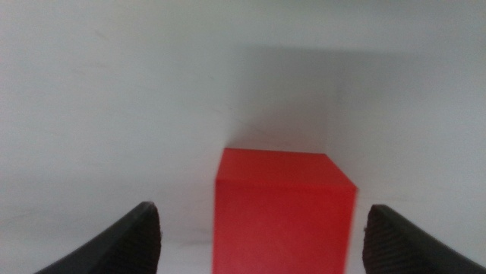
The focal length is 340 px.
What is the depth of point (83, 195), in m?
0.162
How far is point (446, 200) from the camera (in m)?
0.165
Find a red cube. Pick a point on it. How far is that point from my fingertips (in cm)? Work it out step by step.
Where the fingertips would meet: pixel (259, 231), depth ≈ 11.9 cm
Red cube: pixel (285, 209), depth ≈ 11.5 cm
Forward = object depth − fingertip depth = 11.5 − 11.9 = -0.4 cm
Right of the fingertips ≈ 0.8 cm
Down from the fingertips ≈ -0.8 cm
Straight-line distance = √(forward² + right² + down²) = √((-0.4)² + 0.8² + (-0.8)²) = 1.2 cm
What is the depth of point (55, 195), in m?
0.162
